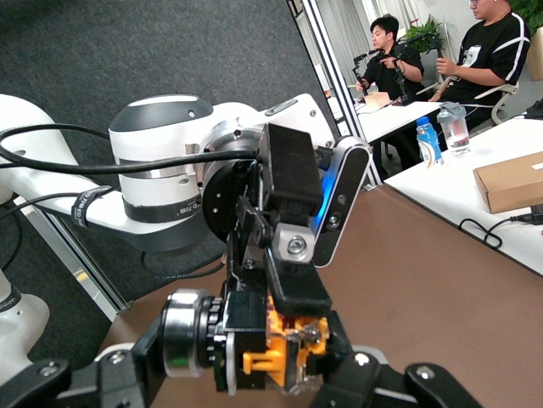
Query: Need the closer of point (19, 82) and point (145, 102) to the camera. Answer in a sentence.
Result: Point (145, 102) is the nearer one.
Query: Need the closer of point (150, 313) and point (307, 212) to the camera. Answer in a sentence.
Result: Point (307, 212) is the nearer one.
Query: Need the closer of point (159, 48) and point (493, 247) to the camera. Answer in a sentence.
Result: Point (493, 247) is the nearer one.
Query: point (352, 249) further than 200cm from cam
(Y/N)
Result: N
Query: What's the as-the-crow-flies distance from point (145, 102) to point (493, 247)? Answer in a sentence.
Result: It comes to 82.1cm.
